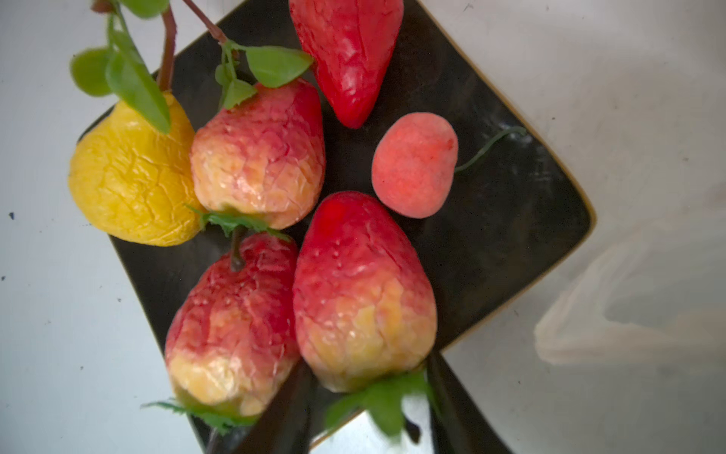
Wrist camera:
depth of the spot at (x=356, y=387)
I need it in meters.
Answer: approx. 0.079m
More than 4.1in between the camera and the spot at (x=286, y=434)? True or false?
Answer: false
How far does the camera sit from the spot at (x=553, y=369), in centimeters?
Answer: approx. 11.8cm
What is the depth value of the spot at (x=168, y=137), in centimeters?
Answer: approx. 10.4cm
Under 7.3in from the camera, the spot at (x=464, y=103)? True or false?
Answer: true
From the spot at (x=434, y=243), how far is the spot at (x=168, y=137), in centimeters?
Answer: approx. 12.0cm
